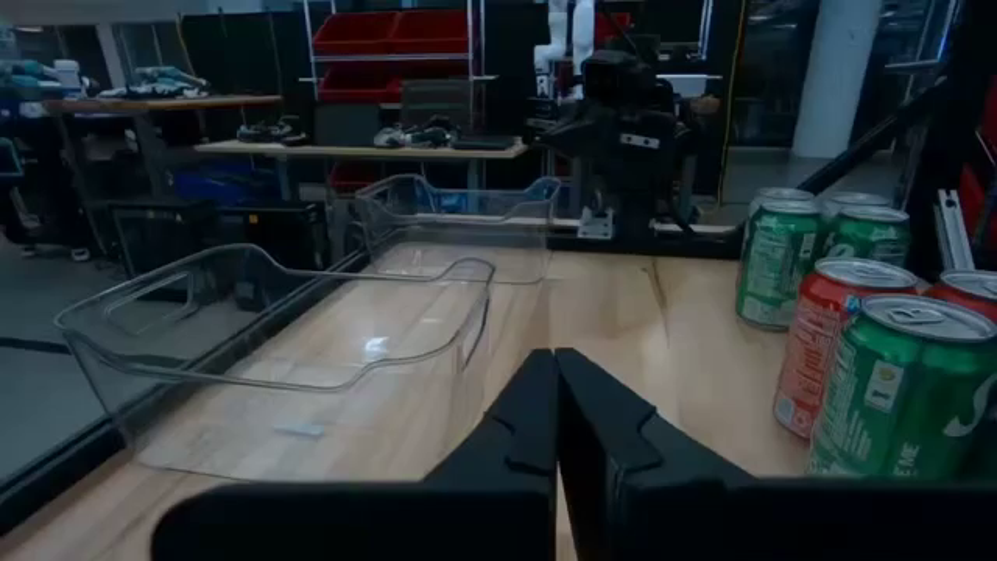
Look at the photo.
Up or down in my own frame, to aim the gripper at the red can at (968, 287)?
down
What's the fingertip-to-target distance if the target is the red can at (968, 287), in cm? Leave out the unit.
32.6
